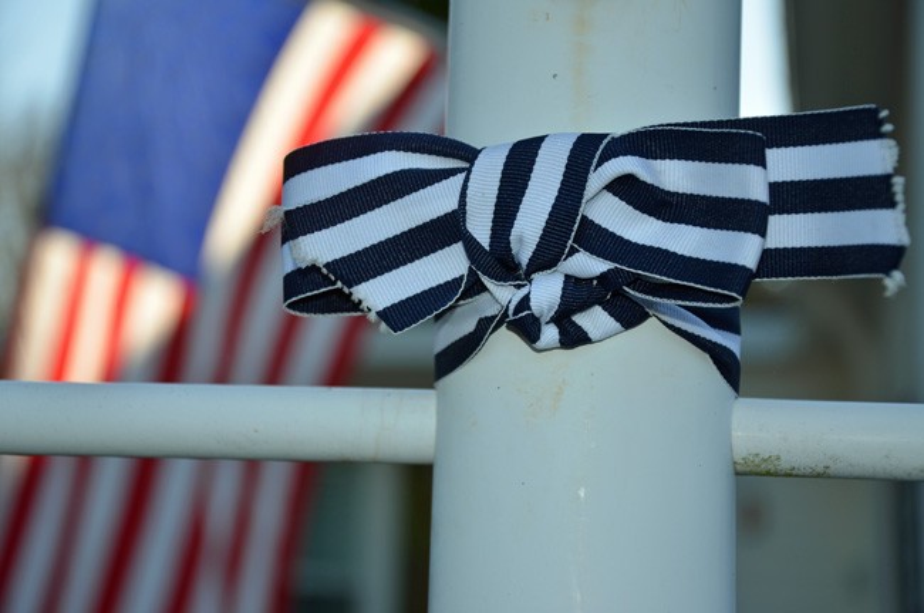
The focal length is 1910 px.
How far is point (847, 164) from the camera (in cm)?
54.6
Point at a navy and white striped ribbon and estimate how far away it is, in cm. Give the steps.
Pixel: (590, 226)
Edge pixels: (283, 248), (901, 205)
Apparent span = √((901 - 283)² + (248 - 205)²) = 619 px
Actual span ≈ 18.0 cm
Distance from the camera = focal length × actual span / apparent span = 1910 × 18.0 / 619 = 55.5 cm
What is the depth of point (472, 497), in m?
0.57
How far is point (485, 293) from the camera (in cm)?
57.2
